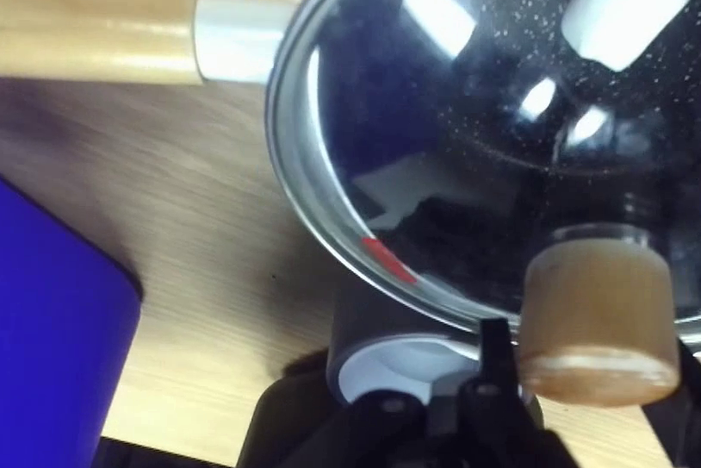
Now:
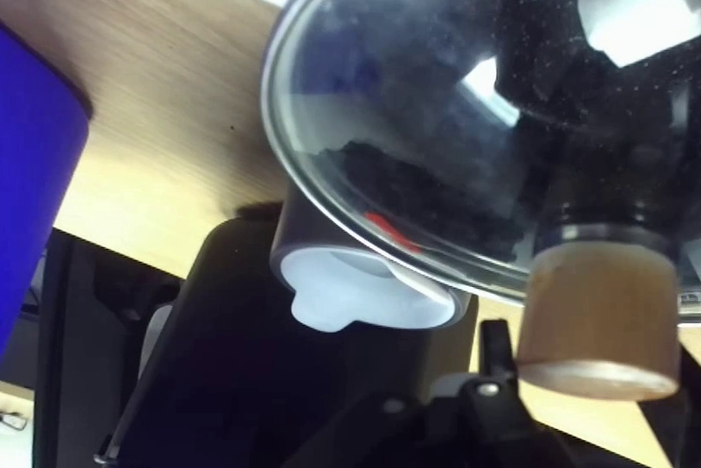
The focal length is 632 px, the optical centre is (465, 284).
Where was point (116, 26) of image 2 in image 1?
[161, 196]
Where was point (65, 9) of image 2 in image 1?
[116, 192]
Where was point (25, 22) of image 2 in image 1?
[80, 214]
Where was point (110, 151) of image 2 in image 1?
[160, 333]
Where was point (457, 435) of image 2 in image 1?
on the gripper
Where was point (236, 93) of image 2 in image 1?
[274, 238]
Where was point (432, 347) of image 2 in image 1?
hidden
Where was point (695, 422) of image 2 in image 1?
on the gripper
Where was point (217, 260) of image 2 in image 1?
[272, 418]
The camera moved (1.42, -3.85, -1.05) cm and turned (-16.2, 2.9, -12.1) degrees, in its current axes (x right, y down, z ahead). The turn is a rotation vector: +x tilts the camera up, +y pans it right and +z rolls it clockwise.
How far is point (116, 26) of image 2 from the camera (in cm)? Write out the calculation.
Same point in image 1: (161, 196)
Lens distortion: small
Corrected for the turn = (161, 196) rotated by (16.2, -2.9, 12.1) degrees = (136, -80)
Shift in y = -80 - 26 = -106 px
Pixels from centre = -80 - 284 = -364 px
Depth = (focal length * move down - pixels from centre * move ahead) / shift = (632 * (-3.85) - (-364) * (-1.05)) / (-106) = (-2433.2 - 382.2) / (-106) = -2815.4 / (-106) = 26.6 cm
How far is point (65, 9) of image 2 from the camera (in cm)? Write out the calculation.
Same point in image 1: (116, 192)
Lens distortion: small
Corrected for the turn = (116, 192) rotated by (16.2, -2.9, 12.1) degrees = (84, -98)
Shift in y = -98 - 9 = -107 px
Pixels from centre = -98 - 284 = -382 px
Depth = (focal length * move down - pixels from centre * move ahead) / shift = (632 * (-3.85) - (-382) * (-1.05)) / (-107) = (-2433.2 - 401.1) / (-107) = -2834.3 / (-107) = 26.5 cm
